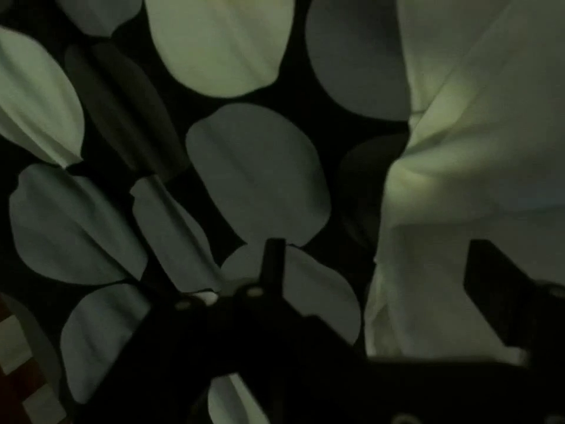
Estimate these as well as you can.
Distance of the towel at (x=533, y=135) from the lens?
Around 0.168 metres.
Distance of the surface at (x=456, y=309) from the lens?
Around 0.212 metres.
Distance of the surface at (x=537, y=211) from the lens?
Around 0.180 metres.
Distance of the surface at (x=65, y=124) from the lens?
Around 0.313 metres.
